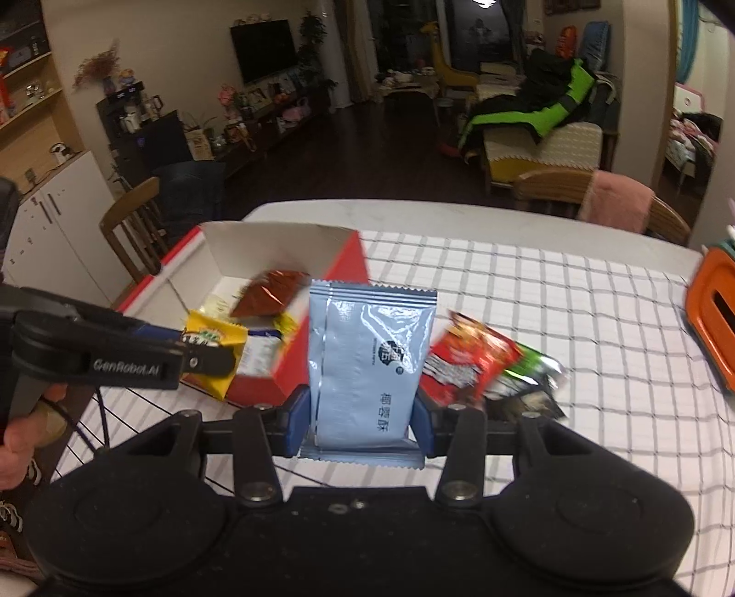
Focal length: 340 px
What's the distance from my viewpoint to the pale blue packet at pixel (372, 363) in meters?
0.134
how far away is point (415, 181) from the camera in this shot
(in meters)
2.191
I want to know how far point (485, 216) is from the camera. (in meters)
0.559
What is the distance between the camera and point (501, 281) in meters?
0.445
